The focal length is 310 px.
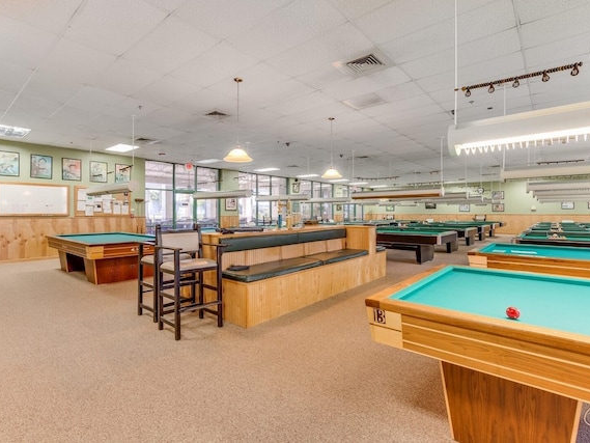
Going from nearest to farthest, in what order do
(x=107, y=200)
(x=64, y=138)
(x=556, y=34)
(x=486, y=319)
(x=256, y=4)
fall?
(x=486, y=319) < (x=256, y=4) < (x=556, y=34) < (x=64, y=138) < (x=107, y=200)

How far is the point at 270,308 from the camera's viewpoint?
4.07 metres

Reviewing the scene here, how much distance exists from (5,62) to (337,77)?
456 cm

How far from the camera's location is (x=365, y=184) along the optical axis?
680 inches

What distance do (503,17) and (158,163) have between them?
36.7ft

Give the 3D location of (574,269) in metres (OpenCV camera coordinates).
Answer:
(2.79, 0.48, 3.19)

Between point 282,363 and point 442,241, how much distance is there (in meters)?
6.78

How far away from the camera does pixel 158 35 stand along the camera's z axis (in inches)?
139

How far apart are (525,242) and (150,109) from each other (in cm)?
736

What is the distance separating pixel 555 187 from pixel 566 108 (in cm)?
599

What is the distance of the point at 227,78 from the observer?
465cm

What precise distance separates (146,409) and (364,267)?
4597 mm

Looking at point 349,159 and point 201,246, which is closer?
point 201,246

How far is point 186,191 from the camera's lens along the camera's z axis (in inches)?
465

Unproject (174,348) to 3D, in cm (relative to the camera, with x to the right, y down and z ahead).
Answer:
(-125, 131, 321)

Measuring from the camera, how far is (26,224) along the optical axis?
8.74 m

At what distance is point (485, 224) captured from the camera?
545 inches

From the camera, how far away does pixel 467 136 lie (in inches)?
81.4

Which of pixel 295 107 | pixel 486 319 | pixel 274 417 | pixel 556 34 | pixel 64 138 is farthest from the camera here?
pixel 64 138

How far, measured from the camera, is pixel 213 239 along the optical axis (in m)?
4.25

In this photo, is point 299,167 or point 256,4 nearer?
point 256,4

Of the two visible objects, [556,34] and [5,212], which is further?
[5,212]

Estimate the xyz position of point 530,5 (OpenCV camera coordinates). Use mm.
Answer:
(2261, -2075, 3064)
